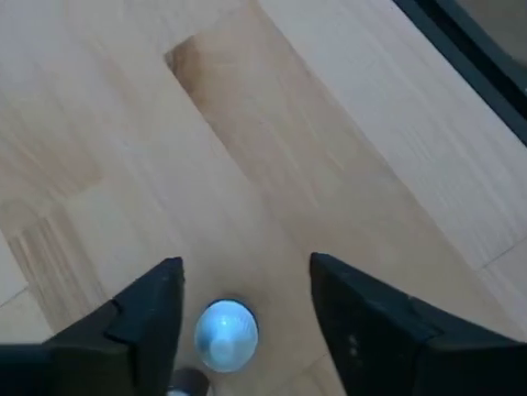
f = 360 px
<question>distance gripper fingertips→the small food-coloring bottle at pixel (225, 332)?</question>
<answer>My estimate: 1.0 in.</answer>
